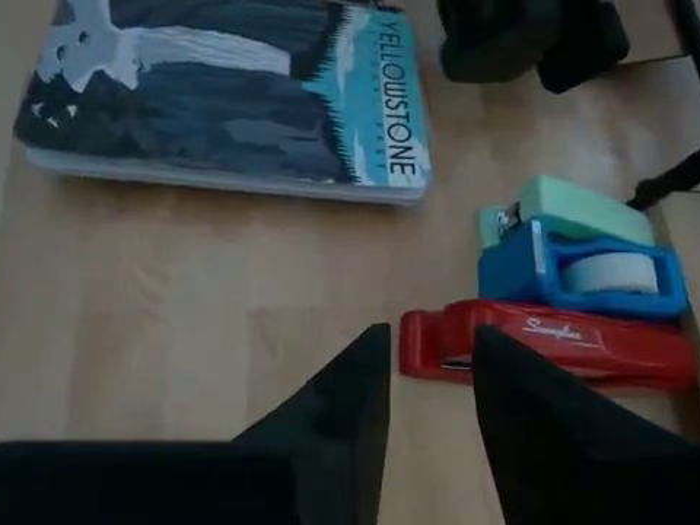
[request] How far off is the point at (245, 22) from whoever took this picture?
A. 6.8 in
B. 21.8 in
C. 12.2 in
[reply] C
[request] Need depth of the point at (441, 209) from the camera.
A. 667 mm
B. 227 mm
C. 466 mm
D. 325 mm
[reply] D
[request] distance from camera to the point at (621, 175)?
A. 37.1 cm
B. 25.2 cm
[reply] A
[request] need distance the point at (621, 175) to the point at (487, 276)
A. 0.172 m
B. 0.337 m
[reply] A
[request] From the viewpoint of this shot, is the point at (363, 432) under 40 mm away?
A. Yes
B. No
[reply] B
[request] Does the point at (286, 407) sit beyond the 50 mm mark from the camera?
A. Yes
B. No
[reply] A
